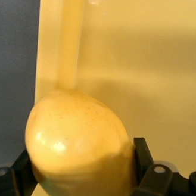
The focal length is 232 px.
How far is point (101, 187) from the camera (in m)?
0.114
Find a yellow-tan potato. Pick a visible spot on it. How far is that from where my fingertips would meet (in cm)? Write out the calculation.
Where the fingertips would meet: at (89, 158), depth ≈ 16.4 cm
Yellow-tan potato: at (77, 140), depth ≈ 11.3 cm
Forward = object depth - fingertip depth = 11.3 - 16.4 = -5.1 cm
Right of the fingertips ≈ -0.2 cm
Down from the fingertips ≈ -2.8 cm
Straight-line distance = √(forward² + right² + down²) = √((-5.1)² + (-0.2)² + (-2.8)²) = 5.8 cm
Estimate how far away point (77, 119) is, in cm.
11.9
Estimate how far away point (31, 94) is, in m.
0.197
